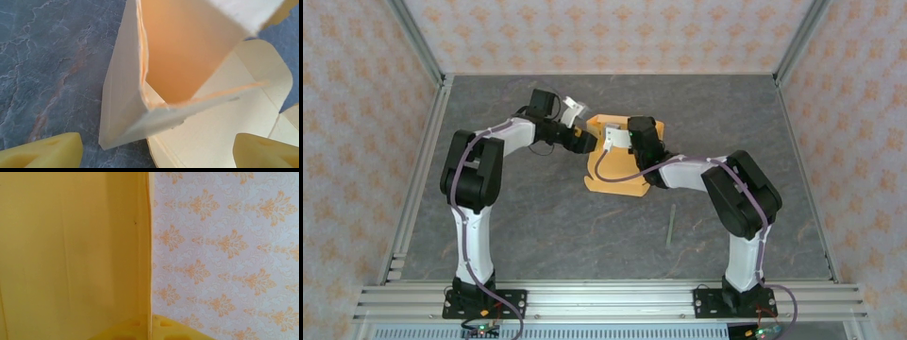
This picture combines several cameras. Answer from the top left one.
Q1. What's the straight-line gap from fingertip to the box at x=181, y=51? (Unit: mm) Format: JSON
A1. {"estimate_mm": 48}

